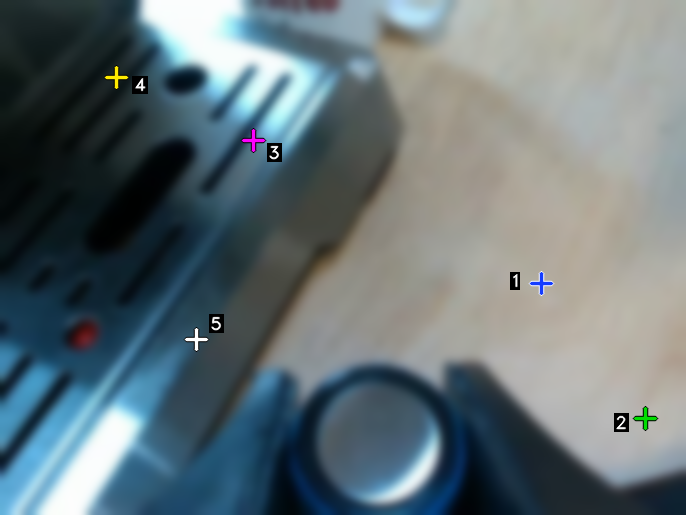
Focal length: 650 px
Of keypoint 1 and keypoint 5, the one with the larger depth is keypoint 1.
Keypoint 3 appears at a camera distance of 24.1 cm.
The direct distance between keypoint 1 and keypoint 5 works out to 13.8 cm.
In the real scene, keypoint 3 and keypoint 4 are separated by 7.4 cm, point to point.
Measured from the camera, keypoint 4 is 27.0 cm away.
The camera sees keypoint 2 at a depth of 22.6 cm.
